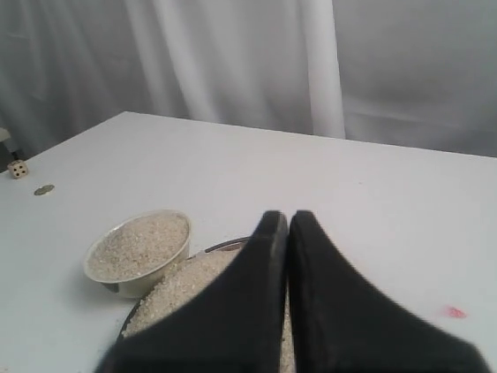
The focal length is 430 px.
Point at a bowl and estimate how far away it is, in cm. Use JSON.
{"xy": [134, 286], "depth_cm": 47.5}
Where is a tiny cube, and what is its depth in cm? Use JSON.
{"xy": [18, 169], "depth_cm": 89.9}
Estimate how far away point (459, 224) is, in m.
0.521
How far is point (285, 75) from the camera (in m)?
0.874
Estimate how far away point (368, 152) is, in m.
0.717
